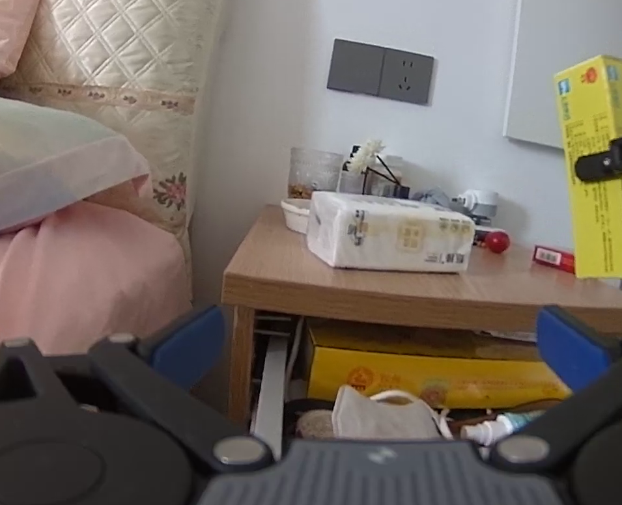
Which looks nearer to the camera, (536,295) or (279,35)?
(536,295)

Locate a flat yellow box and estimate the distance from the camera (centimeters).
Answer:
(428, 375), 39.1 centimeters

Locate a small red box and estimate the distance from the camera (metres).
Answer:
[553, 257], 0.532 metres

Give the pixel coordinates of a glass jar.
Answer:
(315,172)

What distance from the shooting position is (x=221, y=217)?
0.792 metres

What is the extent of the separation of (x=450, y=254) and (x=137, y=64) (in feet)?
1.607

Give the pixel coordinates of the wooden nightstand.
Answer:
(428, 287)

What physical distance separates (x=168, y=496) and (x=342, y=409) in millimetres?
283

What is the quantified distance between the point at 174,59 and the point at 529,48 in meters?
0.586

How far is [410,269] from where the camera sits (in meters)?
0.422

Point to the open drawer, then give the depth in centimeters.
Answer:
(276, 388), 34.2 centimeters

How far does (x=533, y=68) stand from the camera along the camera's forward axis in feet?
2.382

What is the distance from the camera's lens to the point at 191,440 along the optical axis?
68 mm

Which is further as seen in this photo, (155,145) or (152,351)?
(155,145)

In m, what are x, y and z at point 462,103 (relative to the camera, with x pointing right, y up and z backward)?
(0.254, 0.251, -0.760)

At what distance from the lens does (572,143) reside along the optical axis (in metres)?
0.312

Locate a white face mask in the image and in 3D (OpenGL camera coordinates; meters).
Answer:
[382, 418], at (0.049, -0.124, -0.341)

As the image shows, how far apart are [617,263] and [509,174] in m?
0.539

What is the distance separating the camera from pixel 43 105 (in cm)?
60.5

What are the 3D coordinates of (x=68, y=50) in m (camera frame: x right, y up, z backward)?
(-0.368, 0.278, -0.599)

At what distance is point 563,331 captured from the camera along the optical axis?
0.113 metres

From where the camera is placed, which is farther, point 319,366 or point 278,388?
point 319,366

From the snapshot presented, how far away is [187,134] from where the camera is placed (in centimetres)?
66.3
